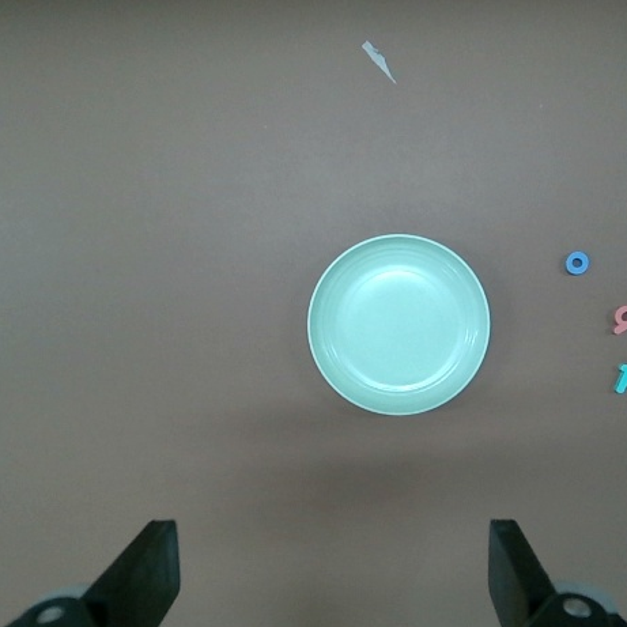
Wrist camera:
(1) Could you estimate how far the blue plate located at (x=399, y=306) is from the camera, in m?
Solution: The depth is 0.588 m.
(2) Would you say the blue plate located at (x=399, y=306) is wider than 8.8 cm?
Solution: Yes
